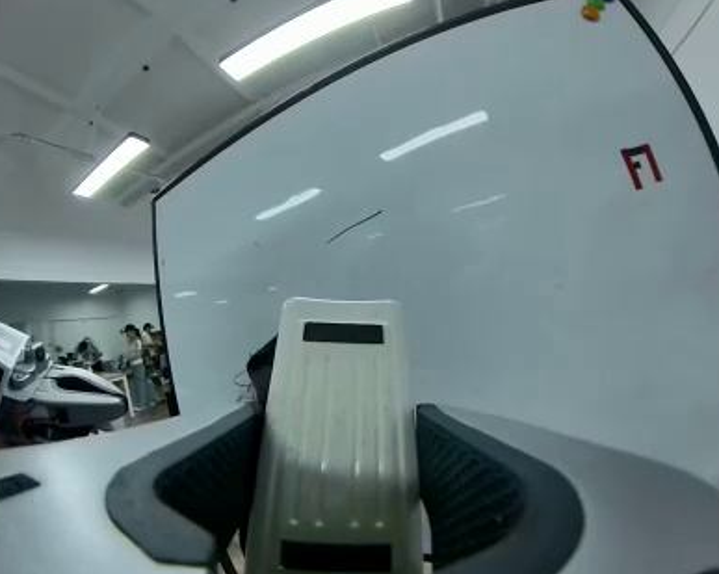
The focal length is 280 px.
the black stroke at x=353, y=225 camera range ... 18 inches
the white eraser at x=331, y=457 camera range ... 3 inches
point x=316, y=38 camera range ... 54 inches
